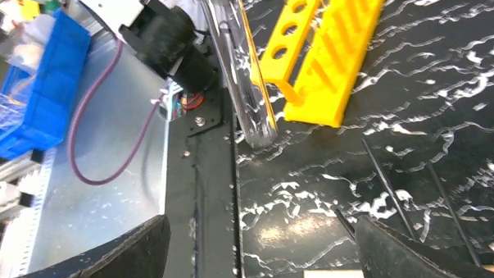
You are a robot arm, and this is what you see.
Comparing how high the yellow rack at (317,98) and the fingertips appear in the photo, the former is higher.
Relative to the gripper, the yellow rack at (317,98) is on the right.
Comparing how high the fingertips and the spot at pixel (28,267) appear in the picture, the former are higher.
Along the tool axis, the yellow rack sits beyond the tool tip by 0.258 m.
